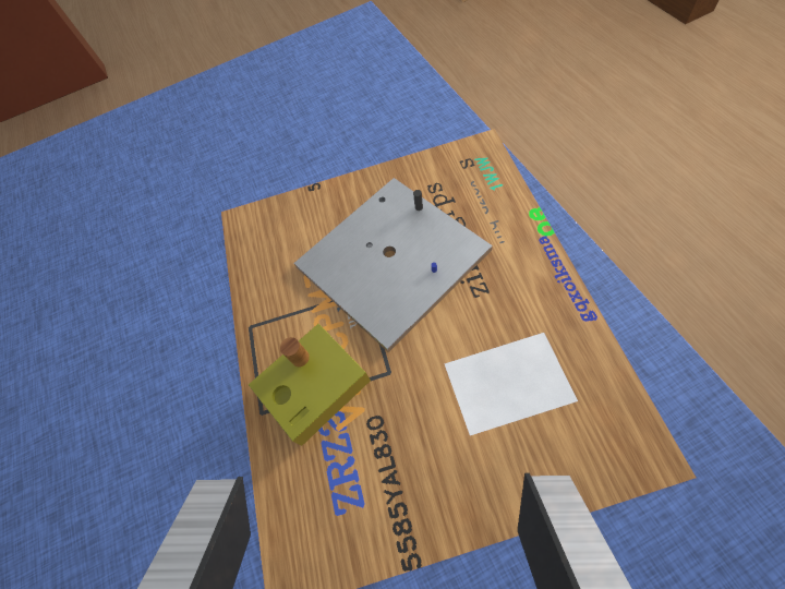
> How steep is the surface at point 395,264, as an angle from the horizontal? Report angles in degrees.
0
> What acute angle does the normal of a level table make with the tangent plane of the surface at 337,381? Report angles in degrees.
90
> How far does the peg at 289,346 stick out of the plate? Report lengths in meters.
0.03
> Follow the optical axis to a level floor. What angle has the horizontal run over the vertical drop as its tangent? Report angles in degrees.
28
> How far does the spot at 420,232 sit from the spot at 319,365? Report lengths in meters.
0.16
